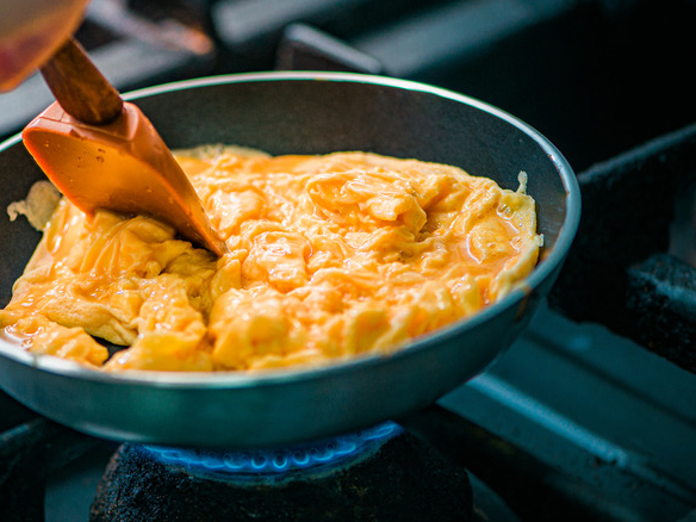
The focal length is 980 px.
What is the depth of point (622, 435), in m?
0.359
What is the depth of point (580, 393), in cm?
38.0
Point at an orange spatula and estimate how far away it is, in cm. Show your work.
Location: (111, 151)
Endpoints: (42, 73), (221, 254)
Size in the image = sqrt((221 - 42)^2 + (254 - 73)^2) = 255 px
Actual size ≈ 7.7 cm
Distance from the camera = focal length * actual size / size in the image = 980 * 7.7 / 255 = 29.6 cm
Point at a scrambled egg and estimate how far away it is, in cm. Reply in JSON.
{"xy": [278, 266], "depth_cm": 30.2}
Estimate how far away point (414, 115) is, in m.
0.355
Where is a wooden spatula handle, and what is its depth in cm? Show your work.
Location: (81, 86)
Endpoints: (55, 54), (111, 120)
Size in the image = sqrt((111 - 55)^2 + (120 - 54)^2) = 87 px
Actual size ≈ 2.5 cm
Distance from the camera = focal length * actual size / size in the image = 980 * 2.5 / 87 = 28.2 cm
